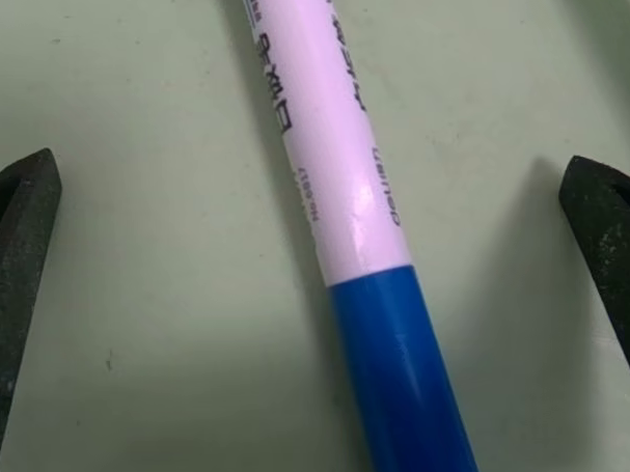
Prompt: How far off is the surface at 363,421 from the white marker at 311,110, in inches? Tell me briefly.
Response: Looks like 1.9 inches.

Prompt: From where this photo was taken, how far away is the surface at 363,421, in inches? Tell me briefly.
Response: Around 4.2 inches.

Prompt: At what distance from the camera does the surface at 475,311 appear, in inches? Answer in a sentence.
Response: Its depth is about 4.7 inches.

